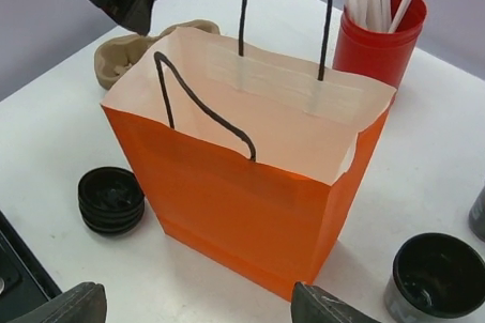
Fingertips: closer than 10 centimeters to the bag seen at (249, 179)? (yes/no)
no
Compute the lateral displacement of the cup seen at (440, 280) from the center of the fingertips.
right 27.7 centimeters
How far must I push the gripper forward so the fingertips line up with the cup seen at (440, 280)?
16.7 centimeters
